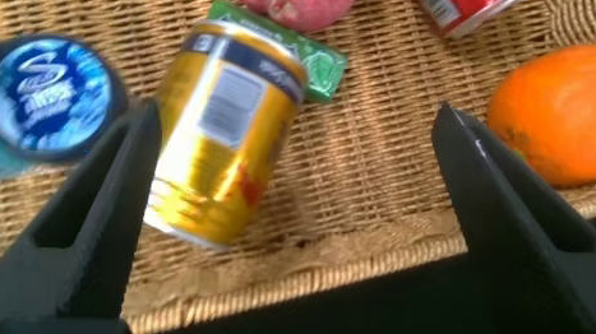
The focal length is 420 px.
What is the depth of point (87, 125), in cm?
15.2
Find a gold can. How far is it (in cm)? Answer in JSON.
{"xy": [223, 135], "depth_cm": 17.5}
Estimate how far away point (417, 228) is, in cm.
21.3
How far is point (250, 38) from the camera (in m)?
0.184
